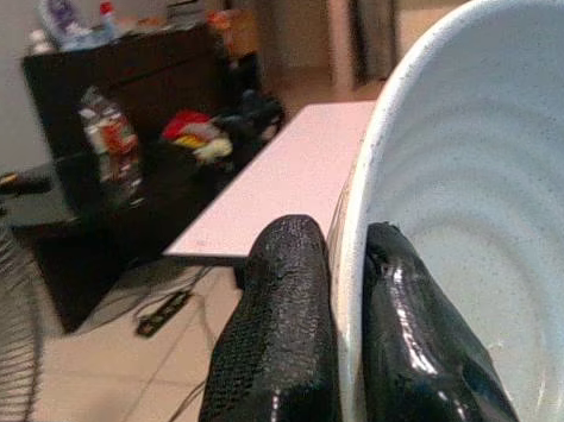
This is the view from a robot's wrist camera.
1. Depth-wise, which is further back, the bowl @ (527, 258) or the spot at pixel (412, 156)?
The bowl @ (527, 258)
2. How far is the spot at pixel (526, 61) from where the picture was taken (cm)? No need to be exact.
12 cm
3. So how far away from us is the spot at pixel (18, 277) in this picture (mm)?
526 mm
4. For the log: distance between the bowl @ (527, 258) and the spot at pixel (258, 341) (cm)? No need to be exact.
12 cm
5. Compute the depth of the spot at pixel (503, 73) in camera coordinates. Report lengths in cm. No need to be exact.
12 cm
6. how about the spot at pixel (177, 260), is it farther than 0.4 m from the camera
Yes
